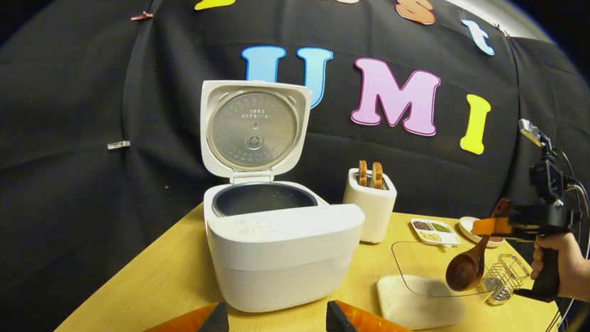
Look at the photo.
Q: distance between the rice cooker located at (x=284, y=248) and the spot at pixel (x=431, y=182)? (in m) 0.757 m
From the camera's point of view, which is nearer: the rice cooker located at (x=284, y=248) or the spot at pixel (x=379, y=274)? the rice cooker located at (x=284, y=248)
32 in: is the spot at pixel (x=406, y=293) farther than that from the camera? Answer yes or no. no
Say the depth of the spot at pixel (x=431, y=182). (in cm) 76.8 cm
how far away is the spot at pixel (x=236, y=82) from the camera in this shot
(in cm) 41.1 cm
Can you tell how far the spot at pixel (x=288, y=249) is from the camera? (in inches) 9.7 in
